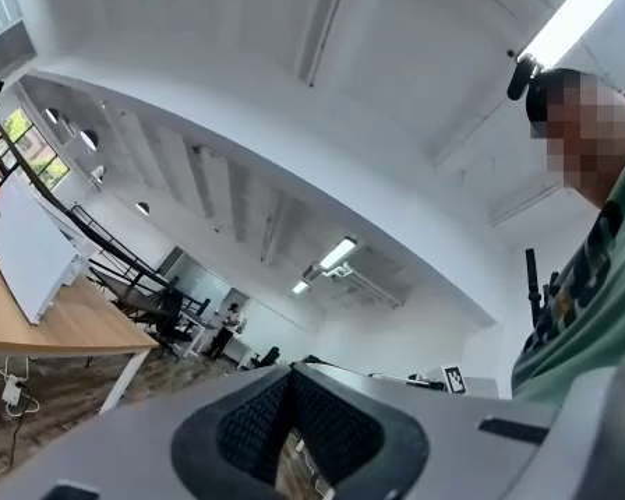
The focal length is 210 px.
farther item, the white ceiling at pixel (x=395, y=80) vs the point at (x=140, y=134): point at (x=140, y=134)
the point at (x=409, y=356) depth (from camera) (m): 2.61
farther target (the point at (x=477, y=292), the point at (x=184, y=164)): point at (x=184, y=164)
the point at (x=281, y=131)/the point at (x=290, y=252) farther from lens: point at (x=290, y=252)
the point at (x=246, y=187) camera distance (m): 4.55
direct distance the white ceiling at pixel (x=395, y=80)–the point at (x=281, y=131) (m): 1.26
